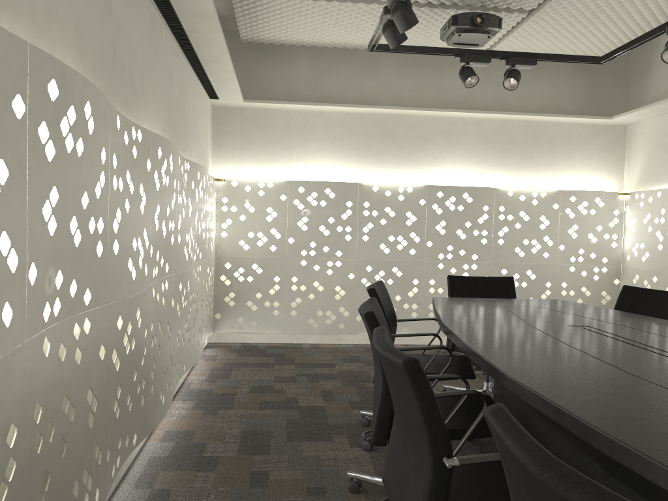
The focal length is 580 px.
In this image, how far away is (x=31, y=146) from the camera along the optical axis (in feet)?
4.19

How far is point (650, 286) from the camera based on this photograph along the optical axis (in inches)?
191

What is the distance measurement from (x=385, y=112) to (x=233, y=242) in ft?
5.59

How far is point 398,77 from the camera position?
5044 millimetres

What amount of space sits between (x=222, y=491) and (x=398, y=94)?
377cm

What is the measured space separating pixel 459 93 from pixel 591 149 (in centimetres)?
131

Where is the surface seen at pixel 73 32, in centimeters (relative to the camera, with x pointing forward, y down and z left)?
(167, -63, 75)

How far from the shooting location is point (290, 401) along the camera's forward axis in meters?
3.39

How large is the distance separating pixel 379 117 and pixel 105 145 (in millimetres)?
3541

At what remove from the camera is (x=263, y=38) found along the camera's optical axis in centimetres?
456

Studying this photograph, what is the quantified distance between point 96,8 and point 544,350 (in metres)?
1.81

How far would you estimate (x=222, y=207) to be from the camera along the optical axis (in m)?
4.96

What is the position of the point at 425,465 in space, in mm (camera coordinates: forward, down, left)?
(1268, 471, -199)

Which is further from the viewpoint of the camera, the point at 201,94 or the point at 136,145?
the point at 201,94

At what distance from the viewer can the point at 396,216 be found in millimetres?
4955

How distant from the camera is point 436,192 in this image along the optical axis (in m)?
4.97

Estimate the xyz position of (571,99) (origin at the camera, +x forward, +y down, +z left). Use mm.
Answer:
(5190, -1355, -2133)

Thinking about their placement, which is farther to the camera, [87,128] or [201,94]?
[201,94]

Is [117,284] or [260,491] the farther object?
[260,491]

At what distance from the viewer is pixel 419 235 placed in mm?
4975

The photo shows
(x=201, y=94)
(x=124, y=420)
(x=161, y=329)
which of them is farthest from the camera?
(x=201, y=94)

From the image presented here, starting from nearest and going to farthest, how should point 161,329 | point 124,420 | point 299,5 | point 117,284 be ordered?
point 117,284, point 124,420, point 161,329, point 299,5

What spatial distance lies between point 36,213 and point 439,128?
4.23 meters
